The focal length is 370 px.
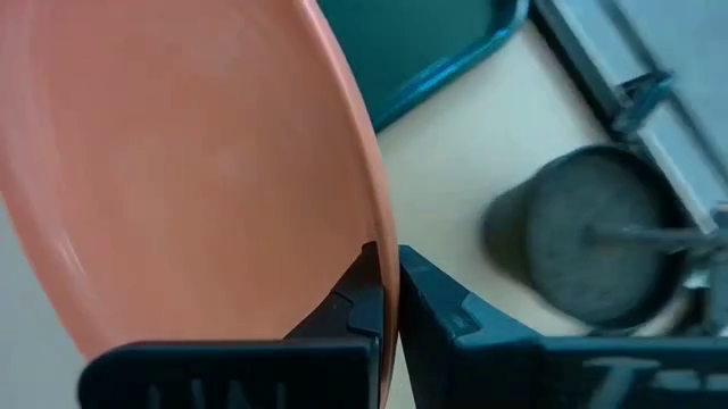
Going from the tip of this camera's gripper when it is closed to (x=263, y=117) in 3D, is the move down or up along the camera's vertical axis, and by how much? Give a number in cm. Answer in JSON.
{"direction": "up", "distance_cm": 4.5}

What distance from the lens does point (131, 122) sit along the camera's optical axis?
13.7 centimetres

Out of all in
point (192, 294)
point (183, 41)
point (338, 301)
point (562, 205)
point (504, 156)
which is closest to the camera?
point (338, 301)

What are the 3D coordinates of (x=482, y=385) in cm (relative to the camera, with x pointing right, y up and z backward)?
(1.6, -2.4, -4.8)

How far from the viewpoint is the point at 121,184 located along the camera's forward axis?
0.472 feet

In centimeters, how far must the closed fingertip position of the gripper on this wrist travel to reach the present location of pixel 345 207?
2.3

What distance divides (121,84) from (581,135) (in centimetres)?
37.6

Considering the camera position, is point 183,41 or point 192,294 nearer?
point 183,41

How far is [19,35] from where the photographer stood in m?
0.135

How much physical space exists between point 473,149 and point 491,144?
19mm

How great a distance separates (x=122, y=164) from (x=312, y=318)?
120mm

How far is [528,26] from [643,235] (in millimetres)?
227

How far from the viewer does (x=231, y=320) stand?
0.137 m

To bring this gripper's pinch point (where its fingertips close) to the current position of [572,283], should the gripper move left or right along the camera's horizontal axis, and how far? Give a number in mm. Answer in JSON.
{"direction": "right", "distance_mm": 124}

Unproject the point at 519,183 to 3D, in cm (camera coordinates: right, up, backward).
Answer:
(14.5, 1.7, -34.0)

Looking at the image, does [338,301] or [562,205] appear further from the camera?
[562,205]

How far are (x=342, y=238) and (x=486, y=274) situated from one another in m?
0.249

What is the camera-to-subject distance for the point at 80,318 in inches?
5.98

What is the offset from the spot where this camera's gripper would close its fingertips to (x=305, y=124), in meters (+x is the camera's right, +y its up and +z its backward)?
(-0.028, 0.042, -0.001)

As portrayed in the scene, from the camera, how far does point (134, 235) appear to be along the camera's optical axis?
146mm

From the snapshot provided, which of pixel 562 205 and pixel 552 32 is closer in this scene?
pixel 562 205

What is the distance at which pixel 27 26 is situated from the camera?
0.133 m

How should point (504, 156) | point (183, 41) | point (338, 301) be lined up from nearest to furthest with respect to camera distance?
point (338, 301), point (183, 41), point (504, 156)

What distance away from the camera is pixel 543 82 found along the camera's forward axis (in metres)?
0.356

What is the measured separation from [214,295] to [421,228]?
0.695 ft

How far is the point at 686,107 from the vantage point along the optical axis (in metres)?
0.368

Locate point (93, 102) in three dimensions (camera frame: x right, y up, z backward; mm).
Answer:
(-101, 37, -138)
